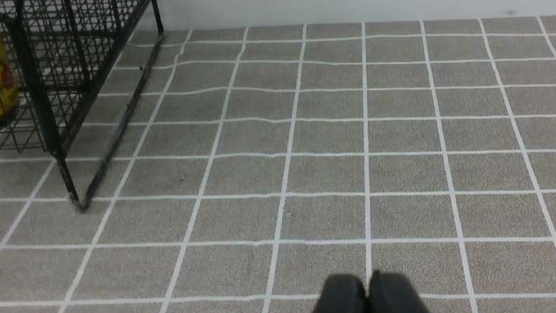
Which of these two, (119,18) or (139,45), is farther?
(139,45)

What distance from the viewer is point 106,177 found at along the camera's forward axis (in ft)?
1.421

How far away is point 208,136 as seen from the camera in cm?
46.1

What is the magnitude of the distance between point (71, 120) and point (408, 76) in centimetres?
23.4

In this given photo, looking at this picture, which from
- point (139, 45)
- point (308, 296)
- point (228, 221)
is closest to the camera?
point (308, 296)

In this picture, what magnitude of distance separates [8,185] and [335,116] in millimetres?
205

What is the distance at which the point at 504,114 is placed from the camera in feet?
1.477

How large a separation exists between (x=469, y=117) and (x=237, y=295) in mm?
205

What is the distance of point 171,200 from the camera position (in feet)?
1.339

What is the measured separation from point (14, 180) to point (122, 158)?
64 millimetres

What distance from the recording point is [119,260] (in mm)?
371

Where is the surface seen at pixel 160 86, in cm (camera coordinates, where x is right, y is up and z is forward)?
(-8.6, 5.2, 52.3)

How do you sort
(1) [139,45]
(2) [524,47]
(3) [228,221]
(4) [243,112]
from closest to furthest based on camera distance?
(3) [228,221]
(4) [243,112]
(2) [524,47]
(1) [139,45]

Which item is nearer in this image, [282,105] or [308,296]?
[308,296]

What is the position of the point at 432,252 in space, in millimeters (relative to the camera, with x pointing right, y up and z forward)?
(79, -49, 351)

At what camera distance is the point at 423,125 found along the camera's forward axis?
0.448m

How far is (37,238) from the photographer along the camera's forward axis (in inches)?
15.41

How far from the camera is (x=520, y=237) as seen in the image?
35.4cm

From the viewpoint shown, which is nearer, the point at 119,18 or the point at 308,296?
the point at 308,296

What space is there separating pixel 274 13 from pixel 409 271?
1.017 ft

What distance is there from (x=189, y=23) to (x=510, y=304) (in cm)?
38.3

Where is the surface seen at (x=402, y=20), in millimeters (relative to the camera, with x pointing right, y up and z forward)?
(105, 115, 579)

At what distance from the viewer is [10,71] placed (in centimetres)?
40.9
